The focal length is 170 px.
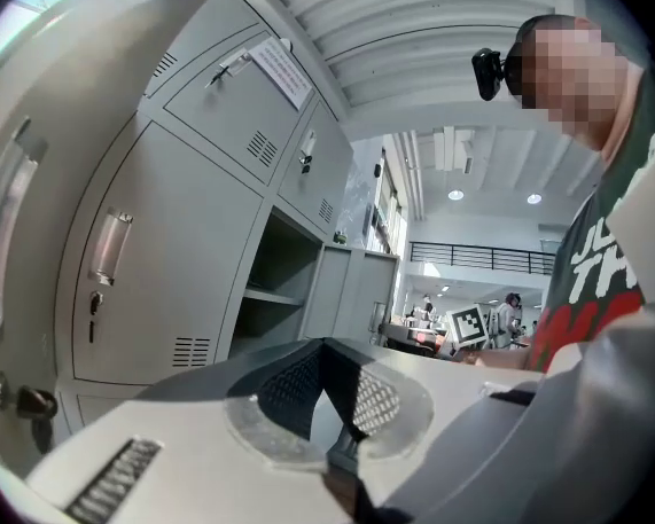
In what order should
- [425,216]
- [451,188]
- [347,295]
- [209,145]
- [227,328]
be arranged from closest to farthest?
[209,145] < [227,328] < [347,295] < [451,188] < [425,216]

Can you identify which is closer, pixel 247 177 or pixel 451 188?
pixel 247 177

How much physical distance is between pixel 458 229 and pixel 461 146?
309.8 cm

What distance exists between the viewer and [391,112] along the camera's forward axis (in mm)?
1092

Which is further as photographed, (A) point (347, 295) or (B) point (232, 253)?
(A) point (347, 295)

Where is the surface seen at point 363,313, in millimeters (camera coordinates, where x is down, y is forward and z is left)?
(161, 527, -111)

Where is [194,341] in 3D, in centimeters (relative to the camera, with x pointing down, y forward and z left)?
(15.1, 25.9, 24.7)

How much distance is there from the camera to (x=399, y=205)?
19.205 feet

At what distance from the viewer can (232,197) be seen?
0.300m

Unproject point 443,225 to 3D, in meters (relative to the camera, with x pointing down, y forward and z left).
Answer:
(-1.369, 5.873, -4.416)

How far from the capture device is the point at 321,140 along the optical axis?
1.689ft

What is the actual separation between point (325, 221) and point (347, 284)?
0.738ft

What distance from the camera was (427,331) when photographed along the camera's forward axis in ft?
0.896

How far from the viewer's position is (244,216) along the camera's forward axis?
33.0 cm

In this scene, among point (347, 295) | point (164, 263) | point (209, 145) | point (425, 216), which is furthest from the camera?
point (425, 216)

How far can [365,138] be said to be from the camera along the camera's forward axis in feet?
4.645

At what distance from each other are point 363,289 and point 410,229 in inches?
271.74

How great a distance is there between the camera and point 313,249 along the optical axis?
0.635 metres

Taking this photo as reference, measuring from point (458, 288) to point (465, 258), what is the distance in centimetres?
112.3

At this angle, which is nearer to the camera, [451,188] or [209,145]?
[209,145]

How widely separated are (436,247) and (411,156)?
3.494m

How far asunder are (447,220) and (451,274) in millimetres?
2042

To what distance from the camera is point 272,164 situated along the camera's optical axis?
1.210 feet
